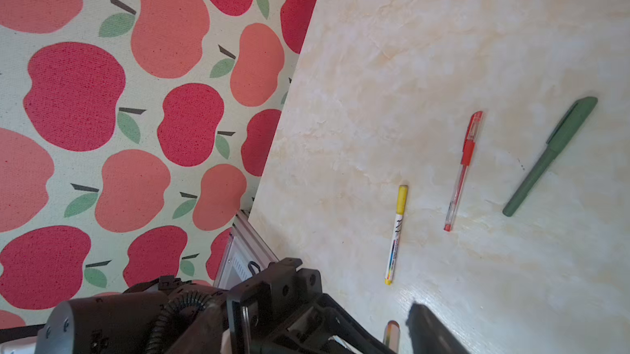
The gripper needs to line up with the yellow-ended white pen @ x=404, y=188; what side-to-side move does that take in inches?
Right by 5.4 inches

How far from the tips of my gripper is the red pen @ x=469, y=142 in inches?
13.5 inches

Operator question: is the dark green pen @ x=570, y=123 to the gripper's left in this view? True or false?
False

